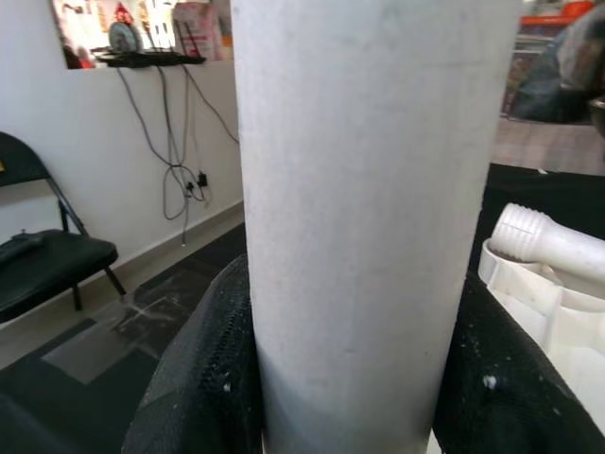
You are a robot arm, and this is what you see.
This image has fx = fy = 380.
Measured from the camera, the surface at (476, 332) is 2.5 in away.
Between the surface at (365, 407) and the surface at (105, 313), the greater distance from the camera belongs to the surface at (105, 313).
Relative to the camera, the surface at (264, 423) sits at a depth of 2.8 in.
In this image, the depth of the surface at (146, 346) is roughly 12.9 in.
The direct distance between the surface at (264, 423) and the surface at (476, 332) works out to 1.6 in.
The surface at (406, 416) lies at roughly 2.5 in from the camera.
